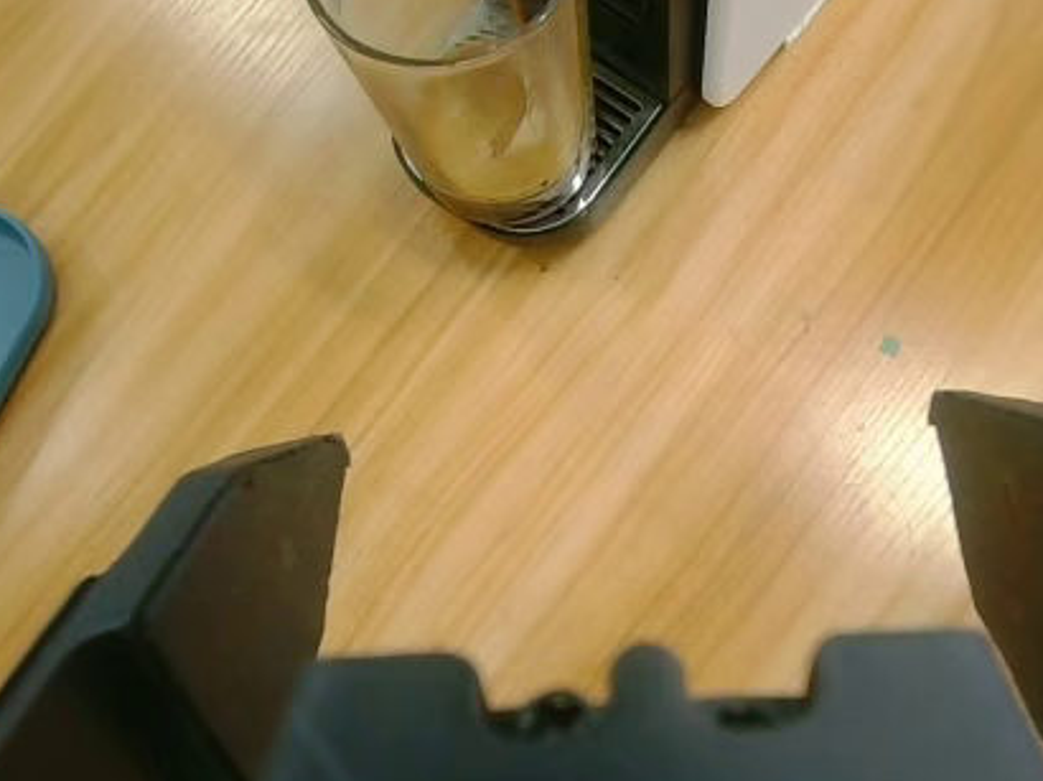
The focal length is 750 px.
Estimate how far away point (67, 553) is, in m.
0.277
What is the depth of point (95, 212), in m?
0.298
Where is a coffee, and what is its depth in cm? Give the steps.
Position in the image: (487, 118)
Edges: (332, 42), (585, 20)
Span in the image = sqrt((585 - 332)**2 + (42 - 20)**2) = 254 px
Physical span ~ 6.6 cm
Distance = focal length * physical span / span in the image = 750 * 6.6 / 254 = 19.5 cm
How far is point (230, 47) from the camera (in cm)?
30.9
